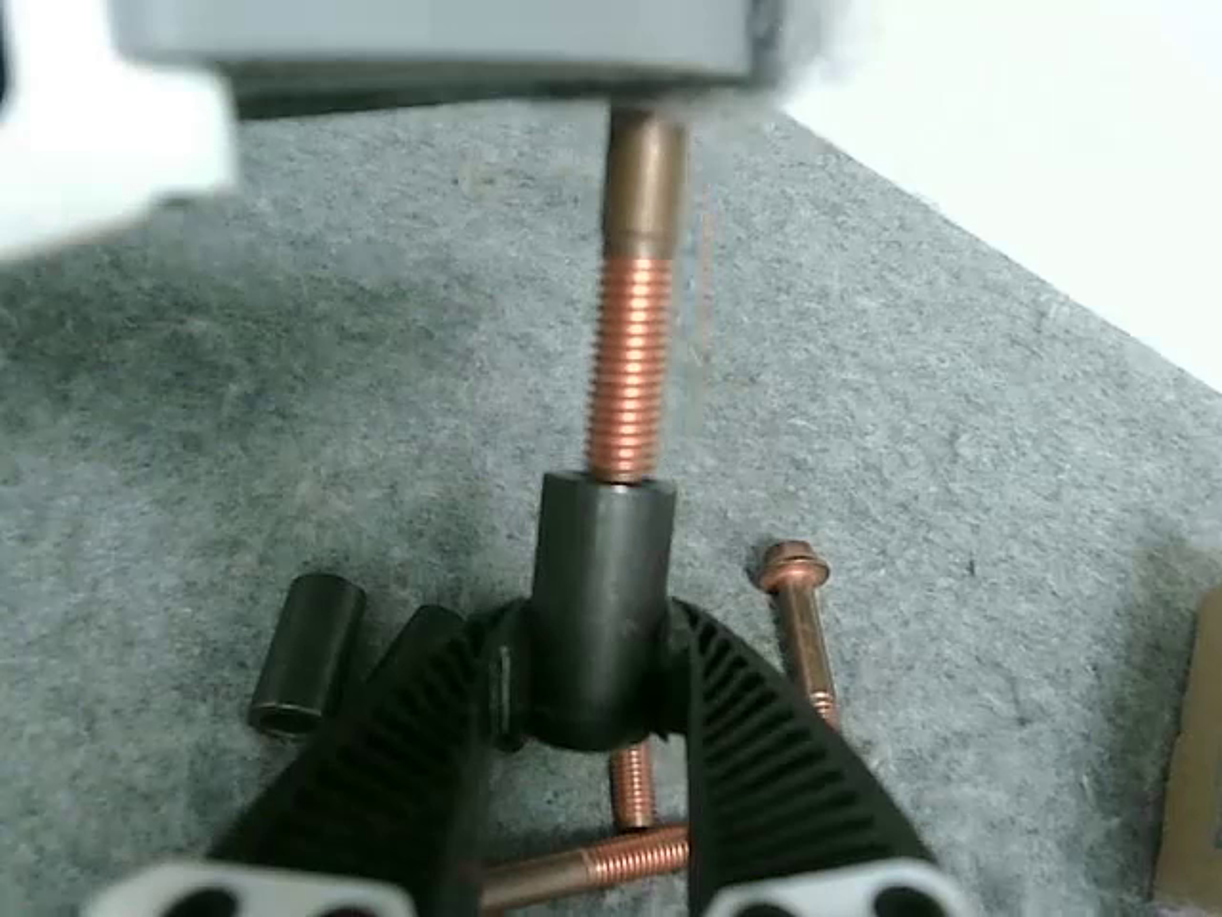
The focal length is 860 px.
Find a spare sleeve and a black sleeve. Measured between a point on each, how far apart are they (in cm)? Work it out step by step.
Spare sleeve: pixel (306, 654), depth ≈ 18.7 cm
Black sleeve: pixel (602, 606), depth ≈ 11.7 cm
Offset across the image ≈ 7.0 cm
Depth offset = 18.7 - 11.7 = 7.0 cm
Distance = √(offset across the image² + depth offset²) = √(7.0² + 7.0²) = 9.9 cm
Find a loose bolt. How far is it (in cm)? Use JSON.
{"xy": [800, 621], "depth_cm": 23.5}
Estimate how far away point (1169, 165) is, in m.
0.382
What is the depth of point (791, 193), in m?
0.420
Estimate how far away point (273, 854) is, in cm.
7.3
